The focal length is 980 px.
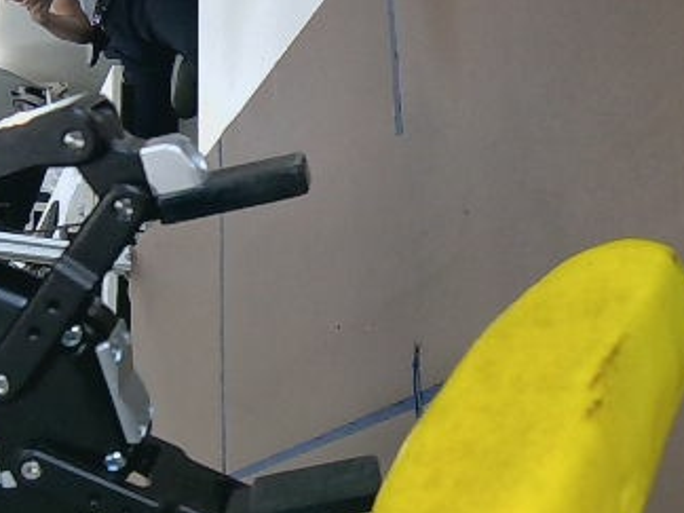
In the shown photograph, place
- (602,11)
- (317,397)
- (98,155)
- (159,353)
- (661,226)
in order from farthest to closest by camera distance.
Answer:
(159,353) → (317,397) → (602,11) → (661,226) → (98,155)

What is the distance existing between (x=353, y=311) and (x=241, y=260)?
279mm

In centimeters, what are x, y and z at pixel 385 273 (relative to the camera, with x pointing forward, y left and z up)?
(74.3, -3.3, -1.3)

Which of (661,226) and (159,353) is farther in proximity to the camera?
(159,353)

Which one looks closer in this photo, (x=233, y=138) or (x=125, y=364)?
(x=125, y=364)

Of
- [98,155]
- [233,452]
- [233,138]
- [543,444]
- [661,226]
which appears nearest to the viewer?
[543,444]

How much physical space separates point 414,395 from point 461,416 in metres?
0.529

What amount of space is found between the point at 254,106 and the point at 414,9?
13.47 inches

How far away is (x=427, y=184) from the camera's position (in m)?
0.700

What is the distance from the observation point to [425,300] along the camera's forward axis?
68.3 cm

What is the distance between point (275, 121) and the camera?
3.254 ft

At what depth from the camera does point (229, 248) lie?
3.521 feet

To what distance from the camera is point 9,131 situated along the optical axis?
239mm

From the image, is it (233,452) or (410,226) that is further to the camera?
(233,452)

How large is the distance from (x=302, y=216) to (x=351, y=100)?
122 millimetres

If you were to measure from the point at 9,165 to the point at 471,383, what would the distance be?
0.442 ft

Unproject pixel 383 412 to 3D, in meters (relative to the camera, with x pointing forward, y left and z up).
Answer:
(0.715, -0.030, -0.116)

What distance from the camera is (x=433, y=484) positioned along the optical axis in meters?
0.146

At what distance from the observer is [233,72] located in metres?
1.456

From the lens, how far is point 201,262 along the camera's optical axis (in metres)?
1.154

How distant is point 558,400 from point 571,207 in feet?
1.365

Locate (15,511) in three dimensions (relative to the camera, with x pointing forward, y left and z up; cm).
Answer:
(24.7, 8.4, -6.6)

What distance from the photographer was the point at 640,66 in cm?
51.6
